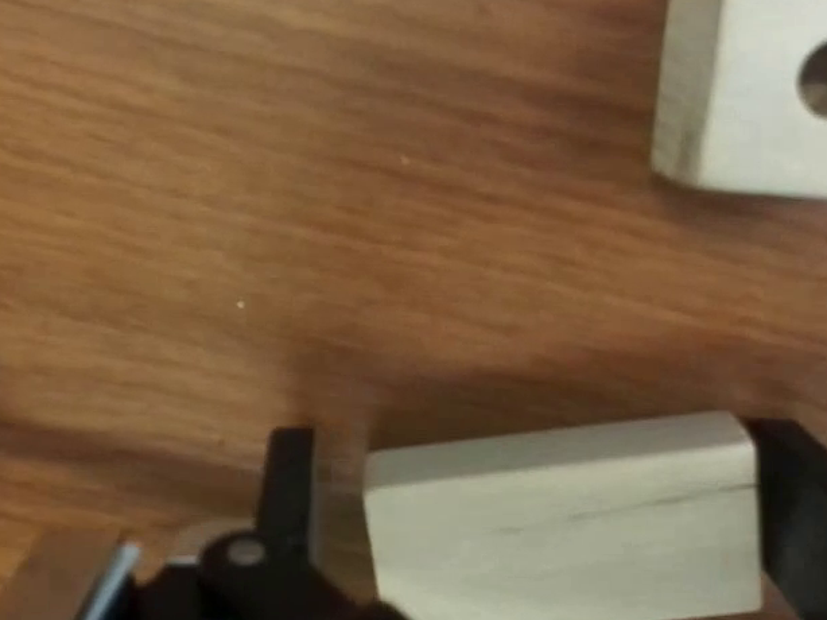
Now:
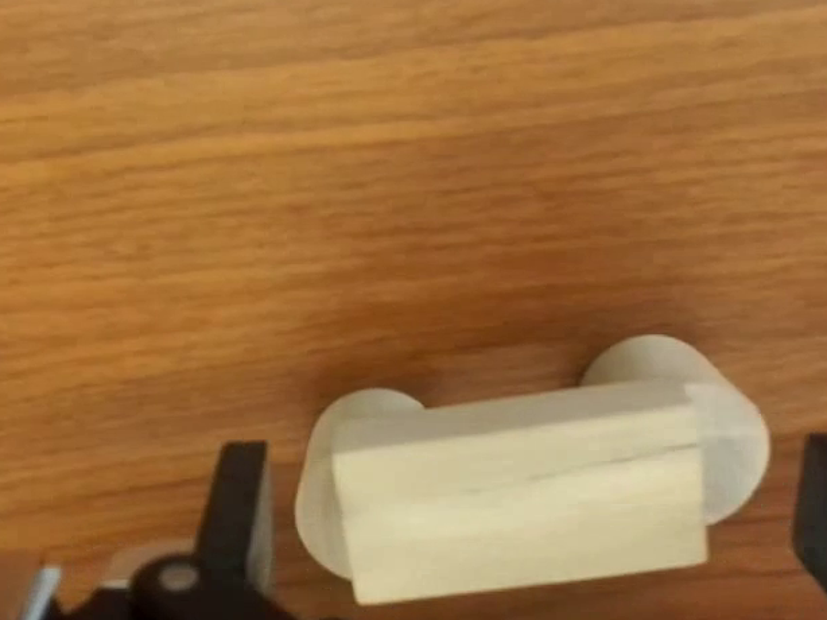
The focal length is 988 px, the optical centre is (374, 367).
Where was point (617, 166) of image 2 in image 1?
out of view
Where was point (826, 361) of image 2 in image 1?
[106, 357]
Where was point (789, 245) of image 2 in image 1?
[83, 205]
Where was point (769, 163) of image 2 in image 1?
[73, 97]
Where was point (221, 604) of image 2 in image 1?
on the gripper
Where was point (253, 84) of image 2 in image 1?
out of view
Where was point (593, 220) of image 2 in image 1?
out of view
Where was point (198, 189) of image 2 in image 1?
out of view
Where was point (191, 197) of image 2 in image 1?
out of view
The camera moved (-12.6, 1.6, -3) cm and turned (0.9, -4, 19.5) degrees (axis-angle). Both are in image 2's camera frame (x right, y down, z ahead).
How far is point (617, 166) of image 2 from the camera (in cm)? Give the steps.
Same point in image 1: out of view, so can't triangulate
Depth ≈ 19.4 cm
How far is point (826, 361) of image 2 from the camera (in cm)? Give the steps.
Same point in image 1: (106, 357)
Lens distortion: small
Corrected for the turn = (106, 357) rotated by (-0.9, 4, -19.5) degrees = (192, 449)
Shift in x = 192 − 826 = -634 px
Pixels from centre = 192 − 374 = -182 px
Depth = (focal length × move right − pixels from centre × move ahead) ÷ shift = (988 × (-12.6) − (-182) × (-3)) ÷ (-634) = (-12448.8 − 546) ÷ (-634) = -12994.8 ÷ (-634) = 20.5 cm
